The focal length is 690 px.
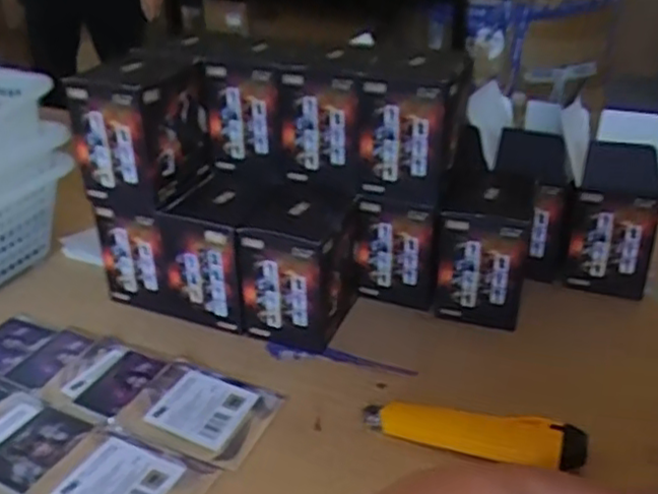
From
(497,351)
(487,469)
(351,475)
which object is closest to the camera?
(487,469)

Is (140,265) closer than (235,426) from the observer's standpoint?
No

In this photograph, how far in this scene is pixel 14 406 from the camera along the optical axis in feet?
1.675

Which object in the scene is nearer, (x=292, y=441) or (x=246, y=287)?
(x=292, y=441)

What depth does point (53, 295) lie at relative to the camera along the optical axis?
0.639 metres

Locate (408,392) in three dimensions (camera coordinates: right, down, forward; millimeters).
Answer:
(62, 114, 537)

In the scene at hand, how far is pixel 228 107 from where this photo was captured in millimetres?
600

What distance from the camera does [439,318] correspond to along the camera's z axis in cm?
61.3

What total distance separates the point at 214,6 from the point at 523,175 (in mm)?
2331

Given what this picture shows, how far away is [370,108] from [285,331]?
19.6 centimetres

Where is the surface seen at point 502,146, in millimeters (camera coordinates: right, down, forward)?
(159, -92, 632)

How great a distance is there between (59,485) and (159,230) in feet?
0.699

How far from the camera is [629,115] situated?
67.1 centimetres

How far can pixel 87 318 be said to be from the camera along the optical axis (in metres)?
0.611

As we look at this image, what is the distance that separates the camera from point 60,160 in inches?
26.36

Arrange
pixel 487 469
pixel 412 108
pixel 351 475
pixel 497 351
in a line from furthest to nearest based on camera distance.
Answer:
pixel 497 351 > pixel 412 108 > pixel 351 475 > pixel 487 469

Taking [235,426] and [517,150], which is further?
[517,150]

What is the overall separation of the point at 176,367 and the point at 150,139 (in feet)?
0.598

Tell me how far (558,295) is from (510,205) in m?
0.135

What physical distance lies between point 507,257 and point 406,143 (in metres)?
0.123

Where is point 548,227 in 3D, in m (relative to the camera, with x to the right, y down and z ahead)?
(0.200, -0.018, 0.624)

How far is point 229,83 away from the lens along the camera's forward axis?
585 millimetres

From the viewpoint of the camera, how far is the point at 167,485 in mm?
451
